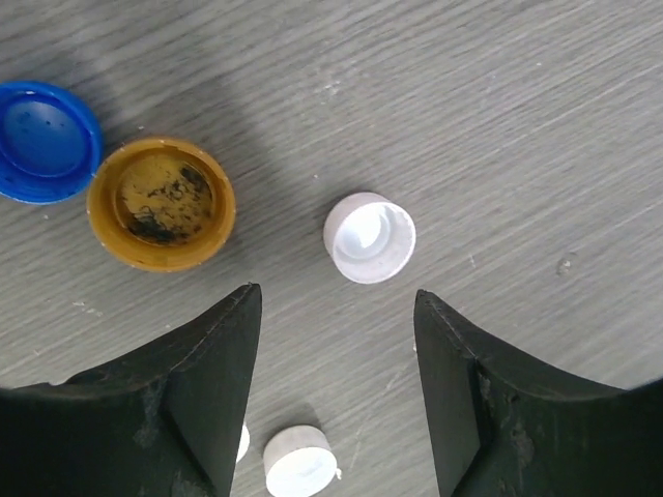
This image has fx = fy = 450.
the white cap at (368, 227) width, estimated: 3 centimetres
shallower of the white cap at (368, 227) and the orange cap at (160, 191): The orange cap
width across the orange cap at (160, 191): 4 centimetres
